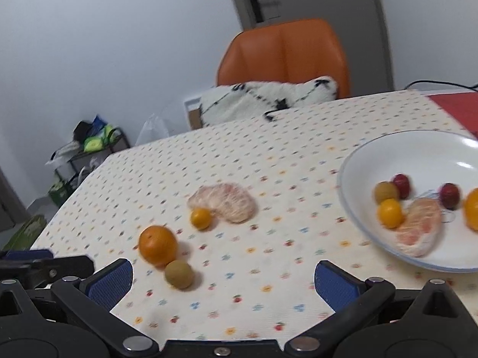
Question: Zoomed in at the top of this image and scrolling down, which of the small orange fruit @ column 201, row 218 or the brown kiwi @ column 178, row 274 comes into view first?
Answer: the small orange fruit

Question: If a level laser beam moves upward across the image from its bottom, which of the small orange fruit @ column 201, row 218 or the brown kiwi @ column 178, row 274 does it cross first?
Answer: the brown kiwi

